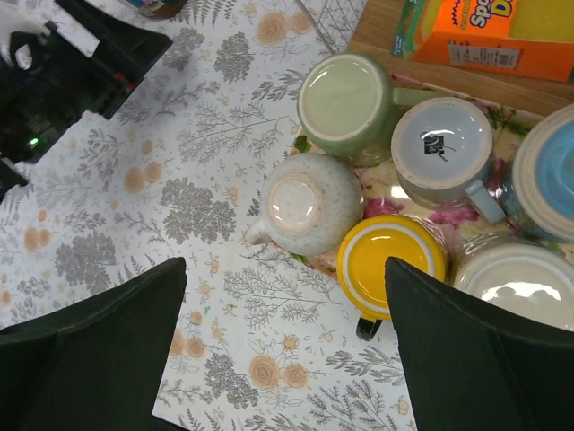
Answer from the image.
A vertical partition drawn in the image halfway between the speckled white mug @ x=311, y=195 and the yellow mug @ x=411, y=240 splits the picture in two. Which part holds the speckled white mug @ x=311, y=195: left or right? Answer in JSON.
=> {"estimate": "left"}
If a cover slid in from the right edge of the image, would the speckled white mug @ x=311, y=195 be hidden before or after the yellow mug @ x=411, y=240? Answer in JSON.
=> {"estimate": "after"}
